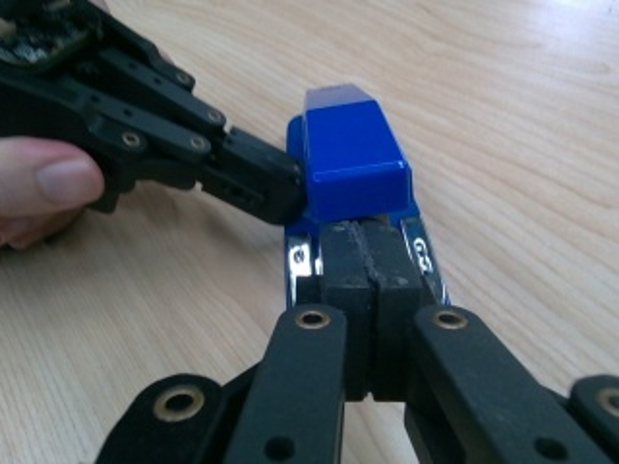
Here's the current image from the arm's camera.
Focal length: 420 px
(1) What depth would a depth sensor at the camera report for the point at <66, 227> in mm? Digits only.
Solution: 207
(2) Identify the one closer to the camera: the point at <41, 68> or the point at <600, 80>.
Solution: point at <41, 68>
(3) Which is nearest the camera out of the point at <118, 76> and the point at <567, 211>?
Solution: point at <118, 76>
(4) Work out how far the point at <393, 343> is from the camera's viewpoint. Answer in mm. Digits only.
Solution: 78
(5) What's the distance between the point at <66, 227> and the point at <567, 211> in mm? Digits only.
Solution: 228
(6) What is the distance between the camera and the point at <76, 439> in mm? Digits only.
Solution: 142
(7) I need the actual distance from the point at <600, 80> to the point at <41, 68>, not the on-screen one. Answer in mm. Digits only.
Solution: 257
